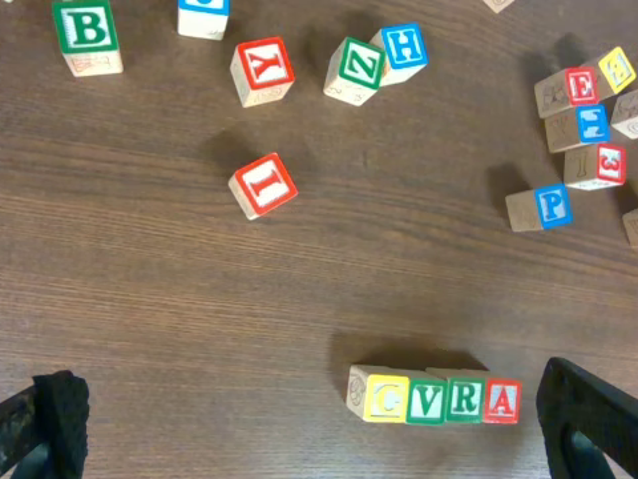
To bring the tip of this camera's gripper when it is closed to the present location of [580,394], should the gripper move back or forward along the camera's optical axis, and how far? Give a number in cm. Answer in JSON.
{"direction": "back", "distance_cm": 1.7}

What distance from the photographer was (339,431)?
30.2cm

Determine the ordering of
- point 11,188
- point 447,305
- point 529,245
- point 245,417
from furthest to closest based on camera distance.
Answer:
point 529,245 → point 447,305 → point 245,417 → point 11,188

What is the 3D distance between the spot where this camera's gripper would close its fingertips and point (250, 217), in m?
0.200

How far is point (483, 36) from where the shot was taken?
1.193 ft

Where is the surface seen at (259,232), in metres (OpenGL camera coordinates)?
(-0.040, 0.005, -0.292)

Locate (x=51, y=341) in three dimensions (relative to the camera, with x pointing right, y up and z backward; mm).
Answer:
(-159, -60, -247)

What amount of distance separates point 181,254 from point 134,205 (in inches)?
1.66

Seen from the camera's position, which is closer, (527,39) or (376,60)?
(376,60)

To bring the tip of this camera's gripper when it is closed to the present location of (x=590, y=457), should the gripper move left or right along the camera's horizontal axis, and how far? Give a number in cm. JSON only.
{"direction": "right", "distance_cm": 5.1}

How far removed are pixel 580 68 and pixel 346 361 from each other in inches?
11.71

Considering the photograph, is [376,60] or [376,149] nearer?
[376,60]

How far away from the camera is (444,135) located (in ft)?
1.131

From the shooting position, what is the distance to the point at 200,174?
28.1 cm

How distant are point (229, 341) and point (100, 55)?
0.188 metres

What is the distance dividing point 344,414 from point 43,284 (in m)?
0.213

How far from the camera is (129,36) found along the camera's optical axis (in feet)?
0.890

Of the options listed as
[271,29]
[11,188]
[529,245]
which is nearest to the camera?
[11,188]

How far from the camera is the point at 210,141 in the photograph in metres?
0.284

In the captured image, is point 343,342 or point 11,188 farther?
point 343,342

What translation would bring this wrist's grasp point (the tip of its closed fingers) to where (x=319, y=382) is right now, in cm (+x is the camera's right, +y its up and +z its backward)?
(0.5, -6.5, -20.4)

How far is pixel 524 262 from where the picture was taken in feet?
1.188

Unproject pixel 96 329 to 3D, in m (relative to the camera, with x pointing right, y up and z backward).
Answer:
(-0.135, -0.055, -0.255)

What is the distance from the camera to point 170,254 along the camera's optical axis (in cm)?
27.2

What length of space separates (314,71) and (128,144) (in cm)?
14.0

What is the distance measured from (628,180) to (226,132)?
36.6 cm

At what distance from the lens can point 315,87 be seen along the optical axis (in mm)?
312
